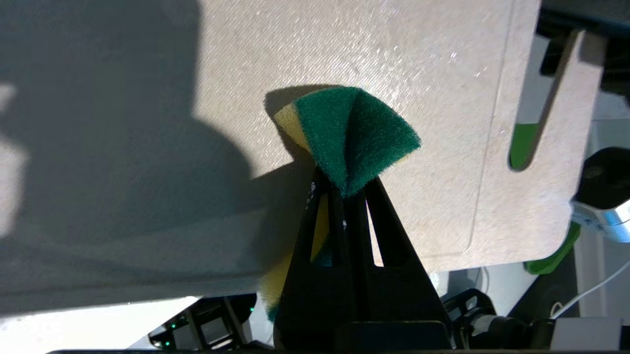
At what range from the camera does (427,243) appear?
6.41 inches
